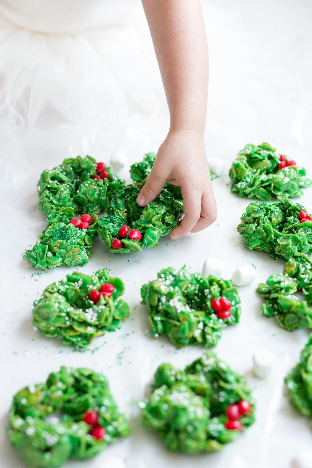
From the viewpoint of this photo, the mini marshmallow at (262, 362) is 34.5 centimeters away.
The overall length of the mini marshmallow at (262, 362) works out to 1.6 centimeters.
